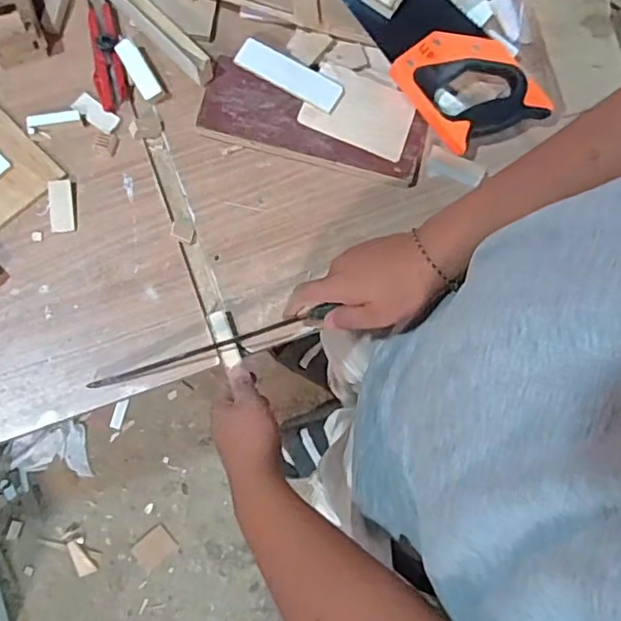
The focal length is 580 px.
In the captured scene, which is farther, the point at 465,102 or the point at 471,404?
the point at 465,102

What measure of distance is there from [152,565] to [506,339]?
113.6cm

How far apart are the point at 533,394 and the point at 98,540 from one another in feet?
3.834

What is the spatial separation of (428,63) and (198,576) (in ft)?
3.570

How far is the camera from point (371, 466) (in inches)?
19.96

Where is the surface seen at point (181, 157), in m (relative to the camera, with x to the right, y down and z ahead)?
(-0.143, -0.169, 0.622)

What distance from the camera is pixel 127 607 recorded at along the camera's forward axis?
1206mm

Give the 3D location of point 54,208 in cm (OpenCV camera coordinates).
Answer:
(-27.1, -10.8, 58.5)

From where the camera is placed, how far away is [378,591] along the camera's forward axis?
38.6 centimetres

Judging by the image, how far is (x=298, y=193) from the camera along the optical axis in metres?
0.624

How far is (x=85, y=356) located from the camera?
0.563m

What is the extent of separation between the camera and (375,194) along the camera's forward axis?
2.081 feet

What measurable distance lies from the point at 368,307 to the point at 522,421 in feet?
0.719

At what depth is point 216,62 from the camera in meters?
0.620

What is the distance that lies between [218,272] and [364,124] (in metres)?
0.227

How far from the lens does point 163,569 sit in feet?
4.013

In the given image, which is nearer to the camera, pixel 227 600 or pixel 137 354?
pixel 137 354

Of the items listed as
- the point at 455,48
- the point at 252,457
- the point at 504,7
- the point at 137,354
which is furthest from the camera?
the point at 504,7

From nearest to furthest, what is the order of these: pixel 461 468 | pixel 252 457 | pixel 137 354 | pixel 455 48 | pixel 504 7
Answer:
pixel 461 468, pixel 252 457, pixel 137 354, pixel 455 48, pixel 504 7

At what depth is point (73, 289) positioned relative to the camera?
1.892ft

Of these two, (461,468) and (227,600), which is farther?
(227,600)

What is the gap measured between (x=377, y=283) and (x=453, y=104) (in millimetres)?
276

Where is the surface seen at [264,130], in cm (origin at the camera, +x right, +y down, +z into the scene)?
(-5.1, -19.5, 61.6)
